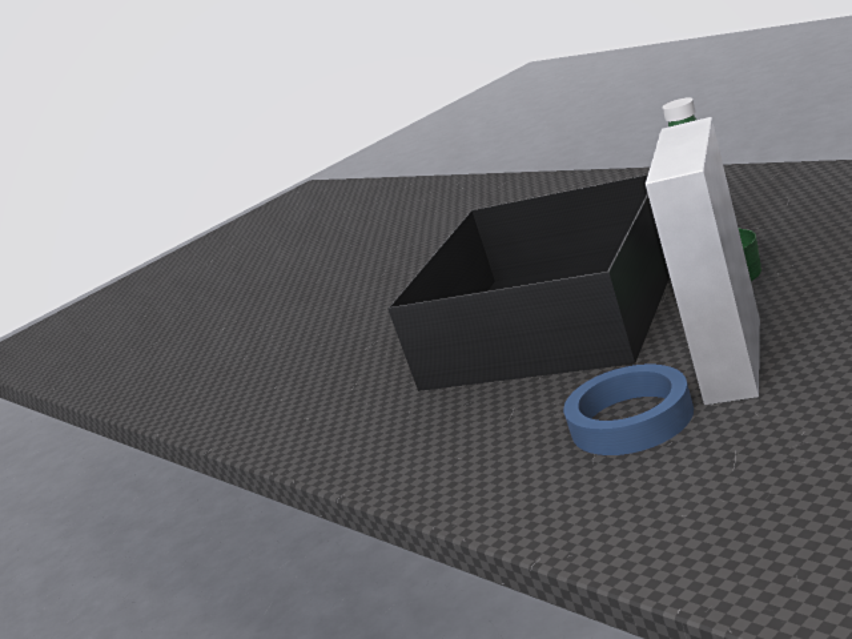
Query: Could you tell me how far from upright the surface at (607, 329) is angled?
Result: 0 deg
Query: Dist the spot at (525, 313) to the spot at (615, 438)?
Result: 18.8 cm
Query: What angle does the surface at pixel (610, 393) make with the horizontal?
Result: 90 deg
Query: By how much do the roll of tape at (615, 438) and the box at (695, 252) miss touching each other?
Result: 0.8 cm
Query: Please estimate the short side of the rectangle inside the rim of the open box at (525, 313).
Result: 21.5 cm
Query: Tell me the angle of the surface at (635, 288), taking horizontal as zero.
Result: 90 deg
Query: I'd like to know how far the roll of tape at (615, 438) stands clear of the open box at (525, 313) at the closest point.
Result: 5.1 cm
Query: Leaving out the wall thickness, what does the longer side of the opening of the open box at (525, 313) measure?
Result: 24.9 cm
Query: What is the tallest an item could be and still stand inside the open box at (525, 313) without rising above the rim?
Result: 8.9 cm
